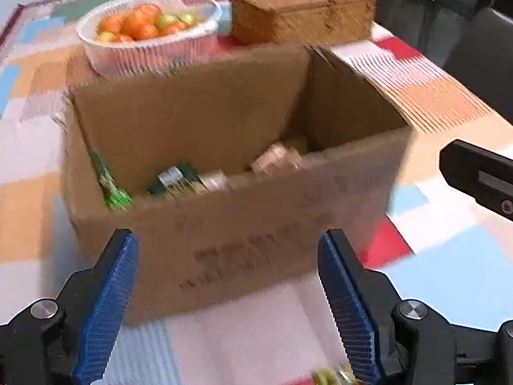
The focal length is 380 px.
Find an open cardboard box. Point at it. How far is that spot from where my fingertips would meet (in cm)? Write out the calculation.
Where the fingertips would meet: at (227, 239), depth ≈ 13.1 cm
Open cardboard box: at (233, 215), depth ≈ 22.4 cm
Ahead = object depth - fingertip depth = 22.4 - 13.1 = 9.3 cm
Right of the fingertips ≈ 0.3 cm
Down from the fingertips ≈ 1.0 cm
Straight-line distance = √(ahead² + right² + down²) = √(9.3² + 0.3² + 1.0²) = 9.4 cm
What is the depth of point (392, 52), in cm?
66.2
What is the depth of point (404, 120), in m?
0.250
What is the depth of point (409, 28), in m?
1.832
